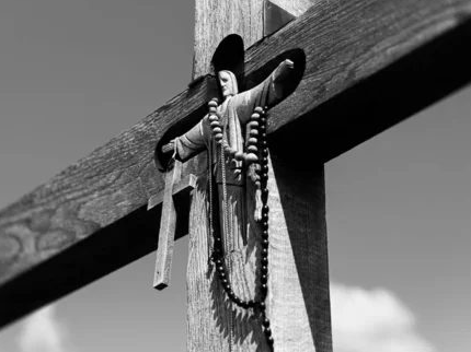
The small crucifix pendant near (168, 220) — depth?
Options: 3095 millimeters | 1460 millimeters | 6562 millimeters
1460 millimeters
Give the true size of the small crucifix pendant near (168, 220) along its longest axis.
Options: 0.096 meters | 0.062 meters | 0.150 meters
0.150 meters
